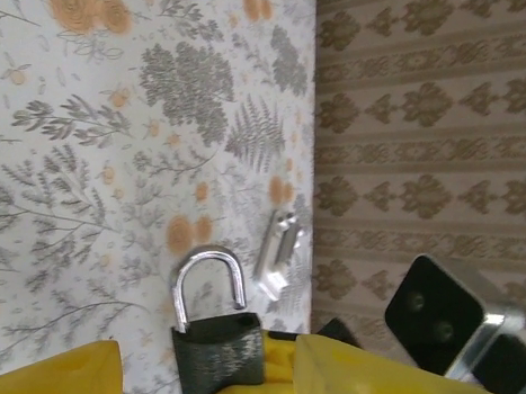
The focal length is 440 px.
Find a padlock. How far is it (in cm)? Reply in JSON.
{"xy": [217, 350], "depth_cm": 14.7}
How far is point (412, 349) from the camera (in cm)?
19.0
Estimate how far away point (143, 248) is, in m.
0.384
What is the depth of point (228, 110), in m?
0.495
